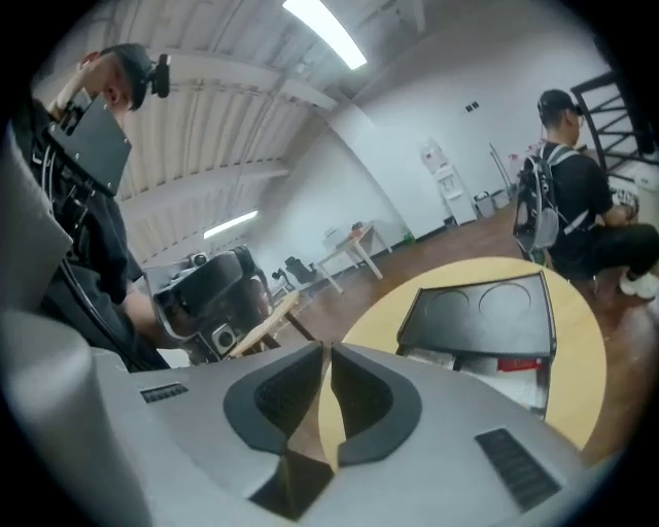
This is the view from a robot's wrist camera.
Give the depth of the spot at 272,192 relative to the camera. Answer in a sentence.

The spot at 272,192 has a depth from the camera of 4996 mm.

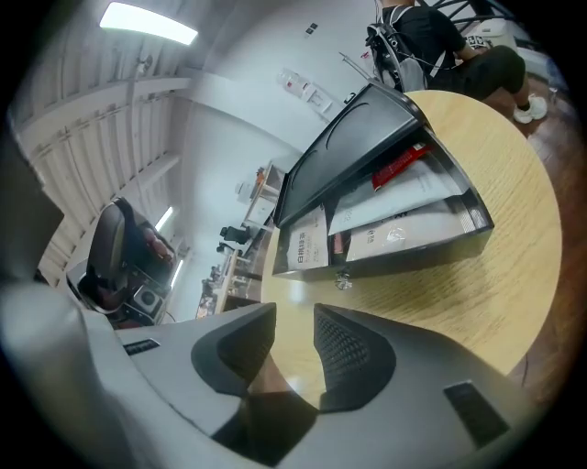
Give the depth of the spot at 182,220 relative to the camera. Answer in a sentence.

The spot at 182,220 has a depth from the camera of 5185 mm.

